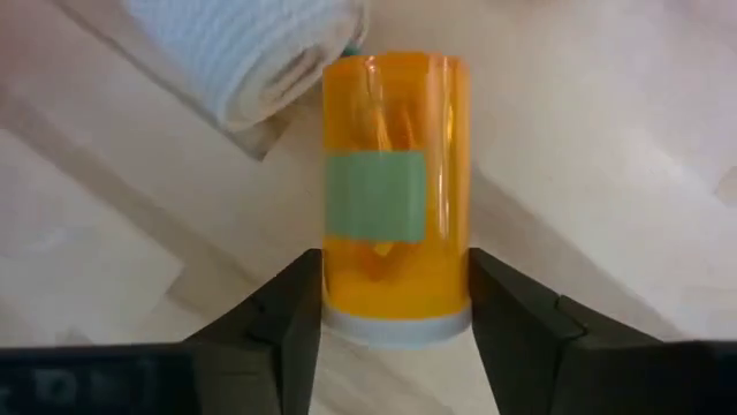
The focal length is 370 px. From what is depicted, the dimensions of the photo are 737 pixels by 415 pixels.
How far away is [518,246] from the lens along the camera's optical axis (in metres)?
0.13

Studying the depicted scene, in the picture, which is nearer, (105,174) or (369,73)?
(369,73)

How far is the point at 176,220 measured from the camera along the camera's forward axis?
0.418 ft

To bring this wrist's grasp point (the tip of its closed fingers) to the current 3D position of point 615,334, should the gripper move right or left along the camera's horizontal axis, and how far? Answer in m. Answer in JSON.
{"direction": "right", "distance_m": 0.030}

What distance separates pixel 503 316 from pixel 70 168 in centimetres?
14.3

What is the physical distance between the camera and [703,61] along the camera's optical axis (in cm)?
12.2

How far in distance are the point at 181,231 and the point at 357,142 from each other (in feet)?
0.25

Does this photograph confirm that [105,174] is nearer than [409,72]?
No

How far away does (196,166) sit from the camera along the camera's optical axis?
12.6 centimetres

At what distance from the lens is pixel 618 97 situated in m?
0.12

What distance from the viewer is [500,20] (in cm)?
12.1

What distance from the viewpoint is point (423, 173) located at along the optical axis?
8.9cm

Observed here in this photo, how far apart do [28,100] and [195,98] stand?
2.23 inches

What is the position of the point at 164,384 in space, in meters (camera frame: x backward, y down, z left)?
(-0.034, 0.016, 0.018)

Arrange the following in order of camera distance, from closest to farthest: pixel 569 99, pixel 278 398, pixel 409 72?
pixel 278 398
pixel 409 72
pixel 569 99

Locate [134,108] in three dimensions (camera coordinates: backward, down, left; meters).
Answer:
(-0.124, -0.033, 0.078)

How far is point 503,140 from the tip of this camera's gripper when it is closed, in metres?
0.06

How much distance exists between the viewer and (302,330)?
0.07 meters

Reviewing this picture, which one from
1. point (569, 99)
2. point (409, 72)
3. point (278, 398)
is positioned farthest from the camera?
point (569, 99)

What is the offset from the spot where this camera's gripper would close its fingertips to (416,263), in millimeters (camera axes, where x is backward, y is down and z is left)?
(20, -5, -1)

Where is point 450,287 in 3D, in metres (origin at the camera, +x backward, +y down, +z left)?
(-0.093, 0.020, -0.021)

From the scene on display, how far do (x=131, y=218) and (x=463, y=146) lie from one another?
4.39 inches

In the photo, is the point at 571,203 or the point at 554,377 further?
the point at 571,203

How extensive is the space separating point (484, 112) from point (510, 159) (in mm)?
18

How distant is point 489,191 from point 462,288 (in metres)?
0.04

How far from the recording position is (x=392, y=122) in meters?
0.09

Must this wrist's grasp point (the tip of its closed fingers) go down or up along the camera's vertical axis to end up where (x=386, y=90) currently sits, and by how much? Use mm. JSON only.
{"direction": "up", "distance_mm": 46}
